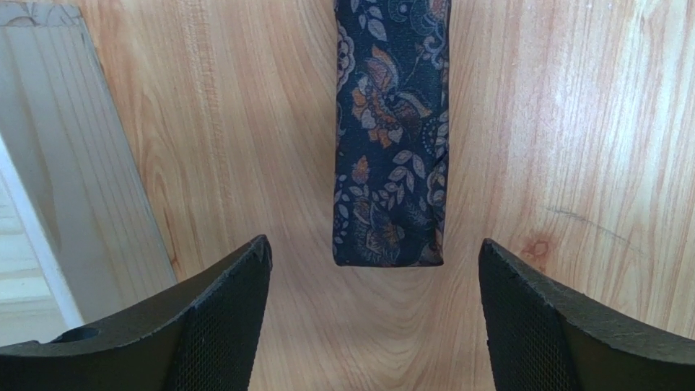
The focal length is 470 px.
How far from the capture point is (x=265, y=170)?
171 mm

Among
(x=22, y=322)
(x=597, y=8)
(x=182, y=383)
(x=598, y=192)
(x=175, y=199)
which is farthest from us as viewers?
(x=22, y=322)

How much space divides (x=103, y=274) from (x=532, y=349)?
12.9 centimetres

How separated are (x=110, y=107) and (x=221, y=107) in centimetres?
3.9

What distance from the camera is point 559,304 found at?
9.2cm

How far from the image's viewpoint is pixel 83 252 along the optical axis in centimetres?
14.6

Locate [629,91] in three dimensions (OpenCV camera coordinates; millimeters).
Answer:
(91, -34, 145)

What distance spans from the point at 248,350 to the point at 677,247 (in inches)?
5.97

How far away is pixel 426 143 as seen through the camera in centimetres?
12.8

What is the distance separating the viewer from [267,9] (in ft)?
0.495

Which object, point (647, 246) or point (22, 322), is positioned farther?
point (22, 322)

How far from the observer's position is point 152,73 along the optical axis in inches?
6.43

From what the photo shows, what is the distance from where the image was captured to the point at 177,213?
182mm

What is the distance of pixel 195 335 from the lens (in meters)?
0.092

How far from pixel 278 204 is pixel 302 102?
0.129ft

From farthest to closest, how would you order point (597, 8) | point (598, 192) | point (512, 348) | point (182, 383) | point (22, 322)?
1. point (22, 322)
2. point (598, 192)
3. point (597, 8)
4. point (512, 348)
5. point (182, 383)

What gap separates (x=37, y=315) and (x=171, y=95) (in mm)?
115

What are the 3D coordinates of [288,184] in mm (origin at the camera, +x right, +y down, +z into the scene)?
(-21, -4, 172)

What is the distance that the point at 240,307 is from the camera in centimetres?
12.0

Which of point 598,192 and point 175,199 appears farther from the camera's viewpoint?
point 175,199

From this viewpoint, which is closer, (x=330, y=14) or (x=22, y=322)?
(x=330, y=14)

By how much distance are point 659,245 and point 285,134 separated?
0.140m

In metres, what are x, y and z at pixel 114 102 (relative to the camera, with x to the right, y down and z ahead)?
(-0.081, -0.033, 0.169)
